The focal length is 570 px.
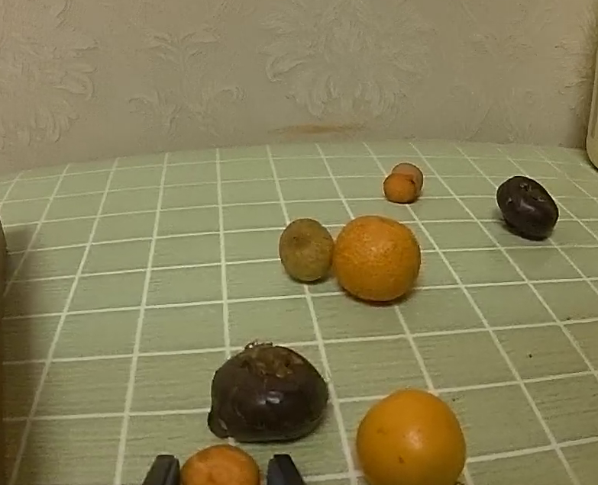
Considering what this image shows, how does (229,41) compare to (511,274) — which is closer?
(511,274)

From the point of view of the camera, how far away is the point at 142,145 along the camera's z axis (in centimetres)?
45.4

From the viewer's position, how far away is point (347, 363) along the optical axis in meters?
0.218

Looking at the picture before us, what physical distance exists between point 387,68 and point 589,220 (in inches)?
8.00

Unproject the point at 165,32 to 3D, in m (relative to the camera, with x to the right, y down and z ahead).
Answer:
(-0.099, -0.167, 0.416)

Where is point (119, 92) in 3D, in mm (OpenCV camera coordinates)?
(-139, -124, 431)

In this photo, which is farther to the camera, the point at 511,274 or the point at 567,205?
the point at 567,205

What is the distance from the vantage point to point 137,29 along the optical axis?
1.347 feet

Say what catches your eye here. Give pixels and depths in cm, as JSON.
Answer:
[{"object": "smooth orange", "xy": [410, 445], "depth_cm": 14.8}, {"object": "small brownish-green fruit", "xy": [305, 249], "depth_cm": 25.9}]

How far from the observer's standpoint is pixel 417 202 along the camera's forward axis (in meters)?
0.354

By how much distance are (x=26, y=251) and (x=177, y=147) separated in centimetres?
18.6

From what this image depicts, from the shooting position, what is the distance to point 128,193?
0.364m

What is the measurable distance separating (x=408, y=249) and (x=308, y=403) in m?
0.093

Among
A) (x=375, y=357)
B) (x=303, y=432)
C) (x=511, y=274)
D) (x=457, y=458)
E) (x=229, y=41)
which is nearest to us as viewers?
(x=457, y=458)

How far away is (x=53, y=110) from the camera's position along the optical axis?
42.6 cm

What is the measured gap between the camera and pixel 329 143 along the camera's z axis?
441 mm

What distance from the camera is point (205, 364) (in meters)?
0.217

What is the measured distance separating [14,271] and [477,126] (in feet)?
1.283
